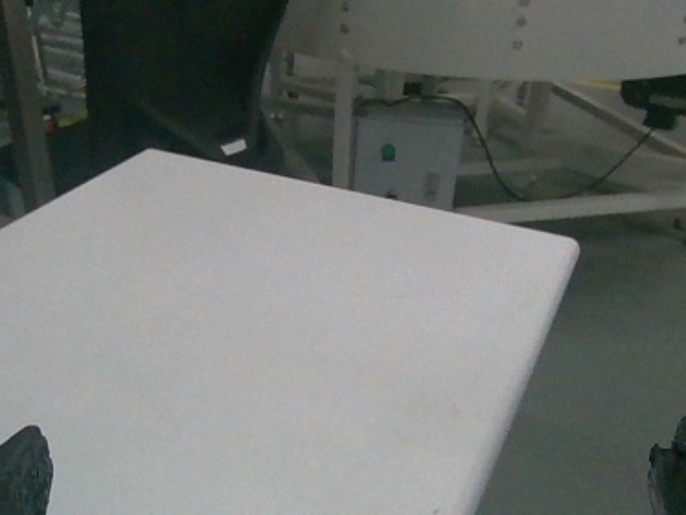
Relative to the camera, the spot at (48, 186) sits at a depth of 1149 millimeters.
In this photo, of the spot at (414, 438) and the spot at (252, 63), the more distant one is the spot at (252, 63).
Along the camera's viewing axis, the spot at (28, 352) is 524 millimeters out.
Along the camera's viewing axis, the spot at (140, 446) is 446 millimeters out.
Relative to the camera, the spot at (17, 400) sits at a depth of 478 millimeters.
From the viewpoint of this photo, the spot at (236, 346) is 540 millimeters away.
